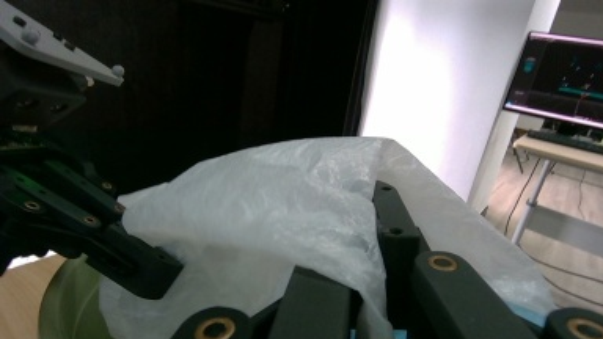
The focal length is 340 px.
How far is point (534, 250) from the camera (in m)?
2.11
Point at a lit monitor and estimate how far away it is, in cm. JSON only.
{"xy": [597, 74], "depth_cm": 145.3}
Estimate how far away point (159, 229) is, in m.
0.17
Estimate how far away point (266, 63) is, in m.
1.56
